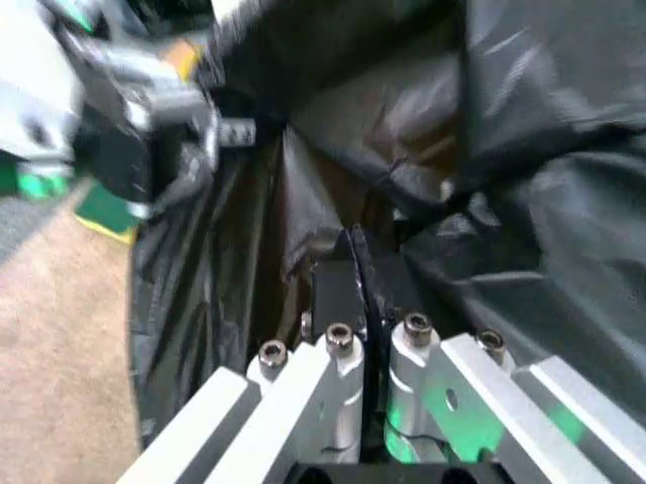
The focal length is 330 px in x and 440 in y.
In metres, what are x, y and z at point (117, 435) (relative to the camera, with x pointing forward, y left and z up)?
(0.438, 0.272, -0.193)

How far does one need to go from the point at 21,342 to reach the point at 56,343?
2.16 inches

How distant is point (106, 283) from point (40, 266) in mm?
126

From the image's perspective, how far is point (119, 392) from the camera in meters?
0.46

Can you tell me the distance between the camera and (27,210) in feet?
1.98

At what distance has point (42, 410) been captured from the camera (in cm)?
45.5

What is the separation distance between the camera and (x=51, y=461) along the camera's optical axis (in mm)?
428

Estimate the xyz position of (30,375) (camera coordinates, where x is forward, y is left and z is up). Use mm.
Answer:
(476, 423, -144)

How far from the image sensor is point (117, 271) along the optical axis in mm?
543

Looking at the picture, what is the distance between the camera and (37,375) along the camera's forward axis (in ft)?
1.56

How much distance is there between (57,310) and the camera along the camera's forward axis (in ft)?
1.70

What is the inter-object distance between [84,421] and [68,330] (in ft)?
0.39

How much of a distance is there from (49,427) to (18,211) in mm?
338

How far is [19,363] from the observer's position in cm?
48.4

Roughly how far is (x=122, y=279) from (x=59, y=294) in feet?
0.34

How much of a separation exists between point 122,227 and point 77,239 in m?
0.09

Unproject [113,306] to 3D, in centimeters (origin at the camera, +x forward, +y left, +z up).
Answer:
(51.8, 32.7, -7.3)

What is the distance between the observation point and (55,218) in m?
0.59
